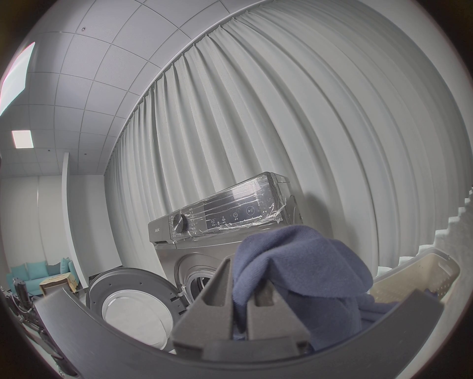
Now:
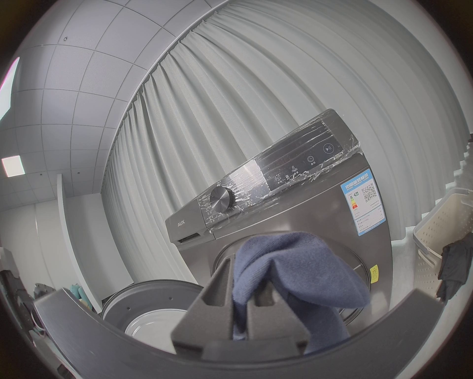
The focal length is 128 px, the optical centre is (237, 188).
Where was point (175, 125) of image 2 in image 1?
[177, 130]
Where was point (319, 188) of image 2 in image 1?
[240, 237]
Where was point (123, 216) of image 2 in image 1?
[121, 202]
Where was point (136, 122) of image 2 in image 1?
[144, 118]
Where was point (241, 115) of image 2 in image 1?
[233, 133]
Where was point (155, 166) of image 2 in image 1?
[154, 165]
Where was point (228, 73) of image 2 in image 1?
[230, 88]
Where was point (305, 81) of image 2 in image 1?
[302, 106]
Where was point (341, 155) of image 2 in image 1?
[259, 218]
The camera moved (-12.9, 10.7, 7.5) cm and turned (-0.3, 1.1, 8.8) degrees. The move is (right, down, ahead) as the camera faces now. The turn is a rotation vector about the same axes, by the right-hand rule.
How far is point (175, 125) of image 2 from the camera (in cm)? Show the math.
Same point in image 1: (177, 130)
Lens distortion: too large to triangulate
Estimated depth ≈ 107.2 cm
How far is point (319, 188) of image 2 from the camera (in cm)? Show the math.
Same point in image 1: (240, 237)
Lens distortion: too large to triangulate
Estimated depth ≈ 20.6 cm
